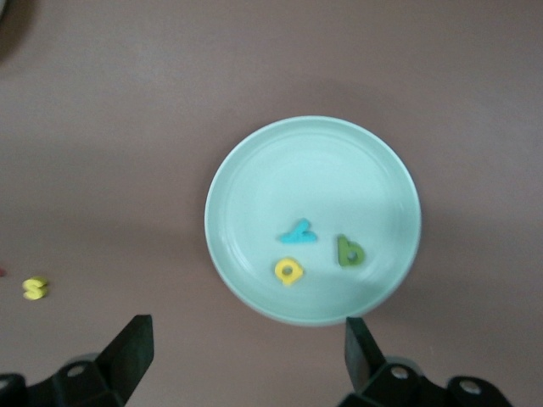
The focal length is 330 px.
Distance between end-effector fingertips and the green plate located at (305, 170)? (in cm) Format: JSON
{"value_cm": 18.3}
